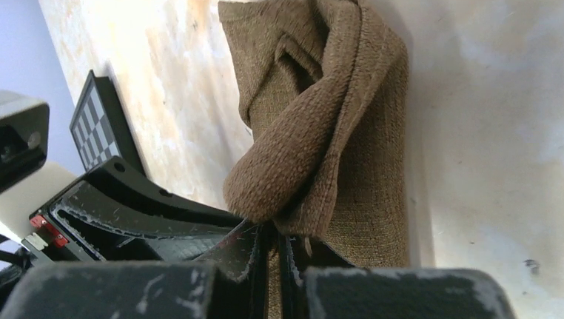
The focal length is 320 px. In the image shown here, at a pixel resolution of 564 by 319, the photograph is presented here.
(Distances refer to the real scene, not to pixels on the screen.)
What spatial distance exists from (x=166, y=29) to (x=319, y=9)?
0.546ft

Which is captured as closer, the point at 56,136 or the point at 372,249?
the point at 372,249

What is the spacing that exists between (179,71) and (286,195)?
0.193 metres

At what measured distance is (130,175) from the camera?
0.204 meters

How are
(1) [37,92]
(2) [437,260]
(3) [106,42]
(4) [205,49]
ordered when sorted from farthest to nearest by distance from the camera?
(1) [37,92] → (3) [106,42] → (4) [205,49] → (2) [437,260]

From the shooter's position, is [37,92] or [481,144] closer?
[481,144]

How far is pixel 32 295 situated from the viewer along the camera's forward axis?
32 mm

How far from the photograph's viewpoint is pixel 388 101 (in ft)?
0.393

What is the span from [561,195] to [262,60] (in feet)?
0.409

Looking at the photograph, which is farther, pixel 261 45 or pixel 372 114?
pixel 261 45

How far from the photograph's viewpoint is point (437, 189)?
12.4 centimetres

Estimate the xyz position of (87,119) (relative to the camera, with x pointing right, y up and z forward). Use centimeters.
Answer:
(-29.0, 6.0, 47.6)

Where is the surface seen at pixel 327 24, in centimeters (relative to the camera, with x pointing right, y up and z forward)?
(1.9, 5.6, 13.2)

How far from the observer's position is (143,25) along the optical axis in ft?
0.930

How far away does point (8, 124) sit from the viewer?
0.156 metres

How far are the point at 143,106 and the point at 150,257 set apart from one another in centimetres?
20.9

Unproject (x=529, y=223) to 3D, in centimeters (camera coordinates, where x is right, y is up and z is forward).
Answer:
(8.1, -2.1, 10.3)

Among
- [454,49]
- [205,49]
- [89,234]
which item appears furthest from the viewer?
[205,49]

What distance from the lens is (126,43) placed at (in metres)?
0.327

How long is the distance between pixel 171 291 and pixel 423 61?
0.372 feet

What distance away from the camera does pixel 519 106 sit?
0.096m

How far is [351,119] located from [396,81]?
2.4 centimetres

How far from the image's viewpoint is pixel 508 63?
0.311 ft
